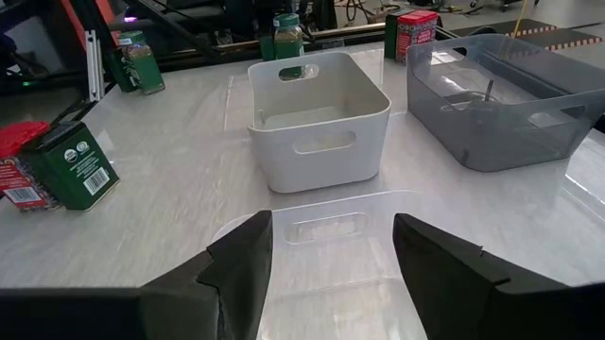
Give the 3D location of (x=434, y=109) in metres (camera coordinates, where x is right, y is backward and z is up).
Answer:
(0.156, -0.363, 0.075)

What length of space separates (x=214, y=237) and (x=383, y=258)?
0.158 meters

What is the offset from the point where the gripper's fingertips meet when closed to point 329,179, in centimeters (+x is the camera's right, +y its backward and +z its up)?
(1.7, -21.4, 0.9)

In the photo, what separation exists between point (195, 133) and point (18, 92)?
1.919 ft

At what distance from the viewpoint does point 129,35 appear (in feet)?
1.796

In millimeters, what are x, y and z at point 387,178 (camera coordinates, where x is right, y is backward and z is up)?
(92, -337, -7)

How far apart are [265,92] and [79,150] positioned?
0.238 metres

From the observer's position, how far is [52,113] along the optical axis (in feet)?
1.941

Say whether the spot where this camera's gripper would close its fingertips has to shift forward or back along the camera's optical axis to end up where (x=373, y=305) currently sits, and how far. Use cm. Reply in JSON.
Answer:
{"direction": "forward", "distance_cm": 11.6}

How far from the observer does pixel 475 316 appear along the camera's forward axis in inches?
2.49

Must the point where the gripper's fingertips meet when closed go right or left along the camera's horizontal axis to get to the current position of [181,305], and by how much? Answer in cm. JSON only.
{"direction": "left", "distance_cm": 2.8}

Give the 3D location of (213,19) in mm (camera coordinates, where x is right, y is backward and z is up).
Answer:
(-292, -975, 491)

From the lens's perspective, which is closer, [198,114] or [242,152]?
[242,152]

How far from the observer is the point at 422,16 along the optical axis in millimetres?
554

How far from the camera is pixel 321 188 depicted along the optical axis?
1.098ft

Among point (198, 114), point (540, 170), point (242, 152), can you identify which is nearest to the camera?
point (540, 170)

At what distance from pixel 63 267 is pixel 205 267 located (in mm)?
303

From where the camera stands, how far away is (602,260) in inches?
9.26

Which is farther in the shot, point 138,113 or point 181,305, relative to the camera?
point 138,113

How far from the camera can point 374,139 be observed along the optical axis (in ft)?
0.979

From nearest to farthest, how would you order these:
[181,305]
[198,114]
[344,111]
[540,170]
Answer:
[181,305] < [540,170] < [344,111] < [198,114]

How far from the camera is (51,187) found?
1.052 ft

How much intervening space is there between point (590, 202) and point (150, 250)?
1.361 ft

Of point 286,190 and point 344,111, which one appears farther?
point 344,111

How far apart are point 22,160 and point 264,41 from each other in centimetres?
48.6

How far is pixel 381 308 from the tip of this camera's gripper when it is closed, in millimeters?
148

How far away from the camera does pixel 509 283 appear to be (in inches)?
2.29
